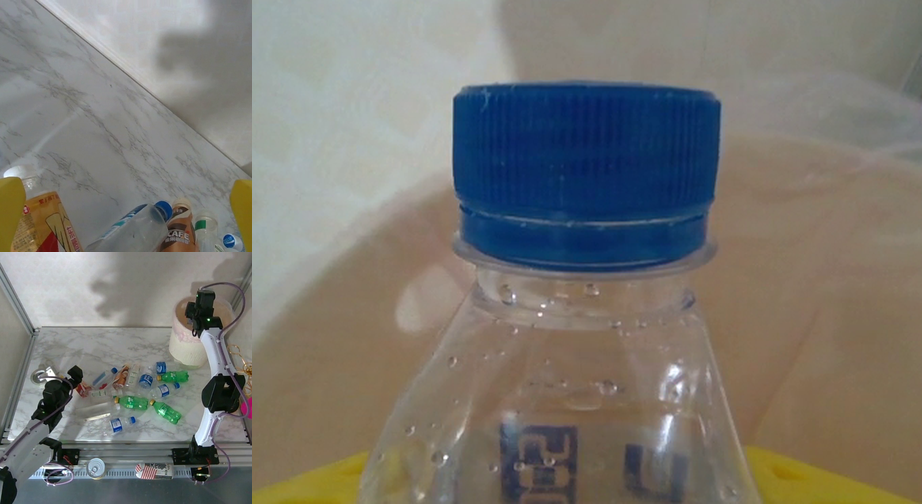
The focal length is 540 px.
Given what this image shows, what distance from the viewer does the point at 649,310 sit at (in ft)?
0.277

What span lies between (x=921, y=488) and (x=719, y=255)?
13.9 cm

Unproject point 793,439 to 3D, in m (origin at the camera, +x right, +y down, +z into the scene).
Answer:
(0.113, 0.103, 0.291)

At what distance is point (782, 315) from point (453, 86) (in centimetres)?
18.6

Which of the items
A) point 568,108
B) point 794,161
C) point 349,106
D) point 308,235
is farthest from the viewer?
point 308,235

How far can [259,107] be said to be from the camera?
0.774 feet

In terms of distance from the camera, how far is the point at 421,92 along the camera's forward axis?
0.831ft

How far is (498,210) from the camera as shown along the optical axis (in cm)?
7.7

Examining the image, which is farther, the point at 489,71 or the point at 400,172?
the point at 400,172

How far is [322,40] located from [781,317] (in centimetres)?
23.1

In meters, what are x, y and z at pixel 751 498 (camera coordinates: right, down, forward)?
(0.023, 0.034, 0.073)

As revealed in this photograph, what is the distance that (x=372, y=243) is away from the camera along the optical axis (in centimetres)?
15.9

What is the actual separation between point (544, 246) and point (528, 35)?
198 mm

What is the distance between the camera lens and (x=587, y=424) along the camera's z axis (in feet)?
0.249

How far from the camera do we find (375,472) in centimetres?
7.6

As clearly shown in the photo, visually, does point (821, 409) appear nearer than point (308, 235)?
Yes

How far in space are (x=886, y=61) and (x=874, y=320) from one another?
18.9 centimetres

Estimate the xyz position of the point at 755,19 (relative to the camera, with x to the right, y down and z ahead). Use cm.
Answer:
(8.5, -11.8, 27.6)

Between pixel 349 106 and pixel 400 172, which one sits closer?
pixel 349 106

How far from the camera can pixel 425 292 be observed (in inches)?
6.97

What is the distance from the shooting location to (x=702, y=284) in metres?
0.235

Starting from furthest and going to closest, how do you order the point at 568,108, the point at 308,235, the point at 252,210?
1. the point at 308,235
2. the point at 252,210
3. the point at 568,108
